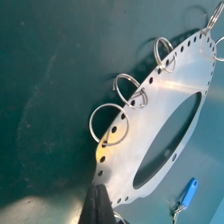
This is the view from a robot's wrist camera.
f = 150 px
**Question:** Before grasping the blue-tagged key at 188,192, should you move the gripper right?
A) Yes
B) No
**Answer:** A)

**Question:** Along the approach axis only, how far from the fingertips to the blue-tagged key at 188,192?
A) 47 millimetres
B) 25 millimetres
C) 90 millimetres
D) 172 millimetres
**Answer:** C)

